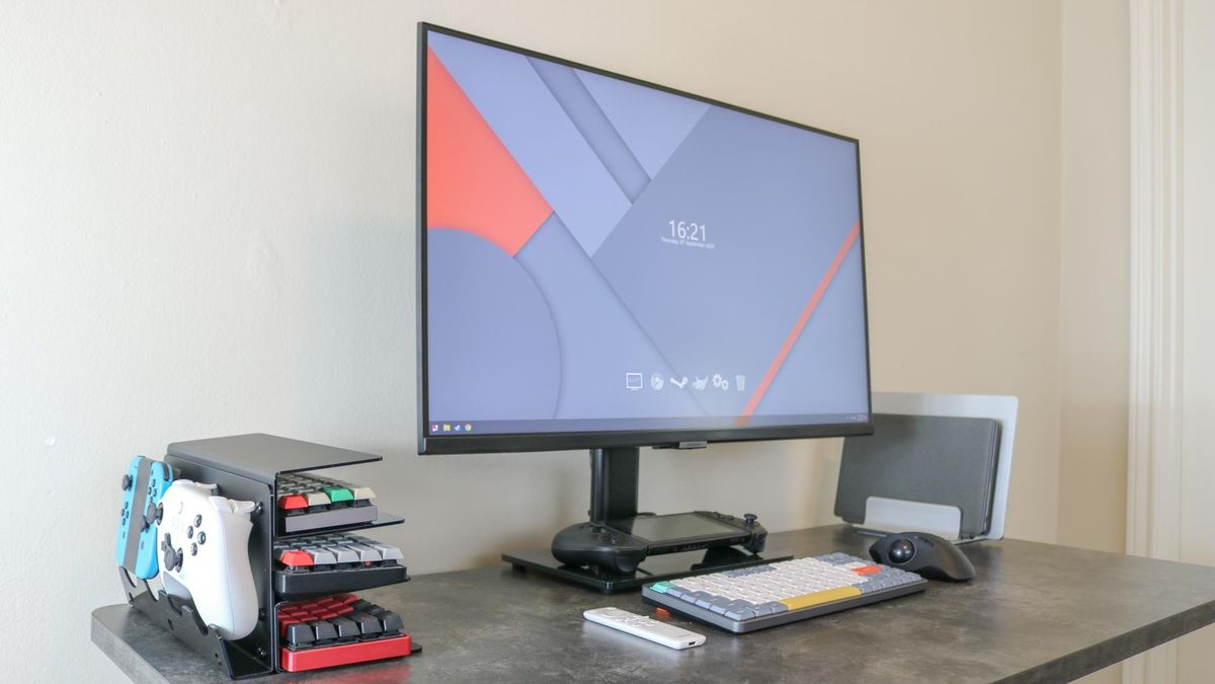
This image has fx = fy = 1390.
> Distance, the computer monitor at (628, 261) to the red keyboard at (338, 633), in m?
0.59 m
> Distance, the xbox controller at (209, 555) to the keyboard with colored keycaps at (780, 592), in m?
0.58 m
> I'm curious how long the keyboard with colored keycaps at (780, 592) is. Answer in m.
0.29 m
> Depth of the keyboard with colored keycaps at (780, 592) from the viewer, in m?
1.45 m
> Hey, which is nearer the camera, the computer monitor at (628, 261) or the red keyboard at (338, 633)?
The red keyboard
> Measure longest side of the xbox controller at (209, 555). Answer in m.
0.15 m
